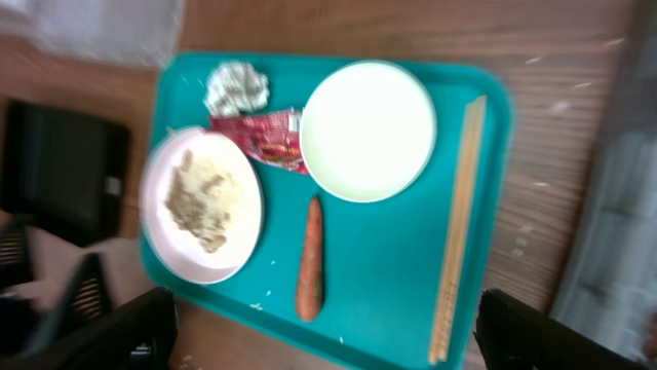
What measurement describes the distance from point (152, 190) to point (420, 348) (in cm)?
37.7

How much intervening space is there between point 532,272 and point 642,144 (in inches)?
5.00

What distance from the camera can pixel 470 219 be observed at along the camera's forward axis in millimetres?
295

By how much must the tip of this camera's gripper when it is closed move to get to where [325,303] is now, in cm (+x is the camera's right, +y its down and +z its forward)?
(0.1, 9.3, 26.0)

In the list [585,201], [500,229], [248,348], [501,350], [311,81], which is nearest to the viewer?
[501,350]

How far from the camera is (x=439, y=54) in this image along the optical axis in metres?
0.306

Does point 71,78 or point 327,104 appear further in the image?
point 71,78

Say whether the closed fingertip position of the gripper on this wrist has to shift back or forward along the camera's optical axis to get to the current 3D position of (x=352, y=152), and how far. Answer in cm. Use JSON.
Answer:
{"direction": "forward", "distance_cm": 19.6}

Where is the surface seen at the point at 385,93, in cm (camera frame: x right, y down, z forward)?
(4.9, -7.5, 27.5)

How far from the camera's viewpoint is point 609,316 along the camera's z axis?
0.230 meters

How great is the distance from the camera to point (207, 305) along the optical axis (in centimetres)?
41.0

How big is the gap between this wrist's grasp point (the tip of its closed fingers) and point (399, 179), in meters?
0.193

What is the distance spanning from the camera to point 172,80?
0.431 meters

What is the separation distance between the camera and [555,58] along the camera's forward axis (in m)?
0.270

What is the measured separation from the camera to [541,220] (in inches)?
10.85

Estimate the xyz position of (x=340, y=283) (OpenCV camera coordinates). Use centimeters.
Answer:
(1.5, 10.4, 34.8)

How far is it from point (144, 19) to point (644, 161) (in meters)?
0.553

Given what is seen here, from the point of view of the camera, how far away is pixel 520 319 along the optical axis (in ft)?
0.246

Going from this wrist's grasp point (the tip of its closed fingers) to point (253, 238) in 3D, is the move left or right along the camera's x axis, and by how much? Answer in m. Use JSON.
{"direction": "left", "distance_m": 0.082}

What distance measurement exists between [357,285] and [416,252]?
7.0 centimetres

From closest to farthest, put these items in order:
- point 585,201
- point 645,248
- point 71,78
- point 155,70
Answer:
point 645,248 < point 585,201 < point 155,70 < point 71,78

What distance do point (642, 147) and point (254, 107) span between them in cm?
32.6

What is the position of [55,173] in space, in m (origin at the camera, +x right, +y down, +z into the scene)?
(-0.436, -0.017, 0.534)

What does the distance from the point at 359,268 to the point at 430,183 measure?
0.111m

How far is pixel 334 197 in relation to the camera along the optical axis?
13.68 inches

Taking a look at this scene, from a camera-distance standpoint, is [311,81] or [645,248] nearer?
[645,248]

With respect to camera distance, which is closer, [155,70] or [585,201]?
[585,201]
